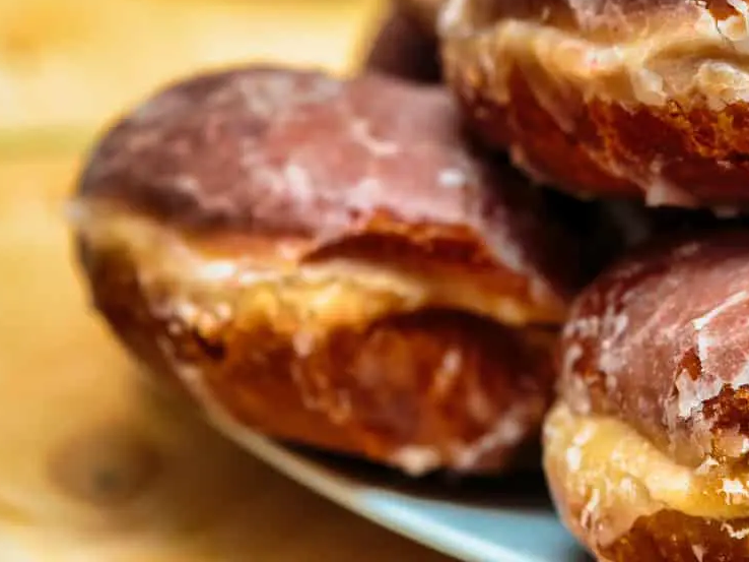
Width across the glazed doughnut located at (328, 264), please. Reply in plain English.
8.3 cm or so.
